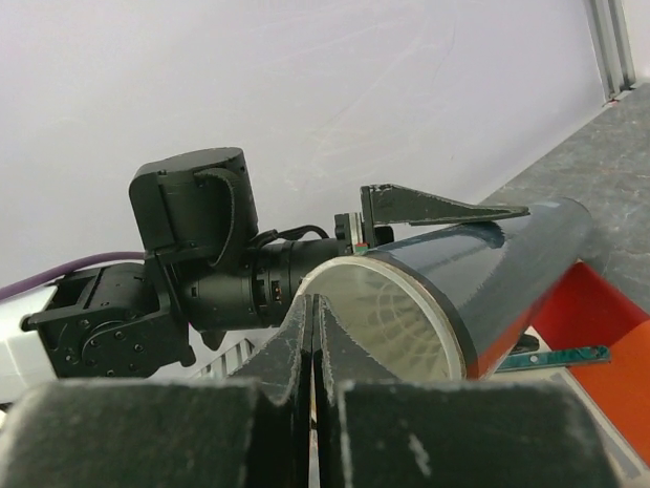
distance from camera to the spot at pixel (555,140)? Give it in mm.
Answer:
about 665 mm
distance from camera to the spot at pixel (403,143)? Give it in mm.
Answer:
about 605 mm
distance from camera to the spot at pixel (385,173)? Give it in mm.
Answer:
about 614 mm
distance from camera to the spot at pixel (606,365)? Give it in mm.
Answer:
about 334 mm
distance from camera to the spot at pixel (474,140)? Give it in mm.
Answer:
about 631 mm
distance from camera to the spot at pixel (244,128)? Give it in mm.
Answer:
about 543 mm
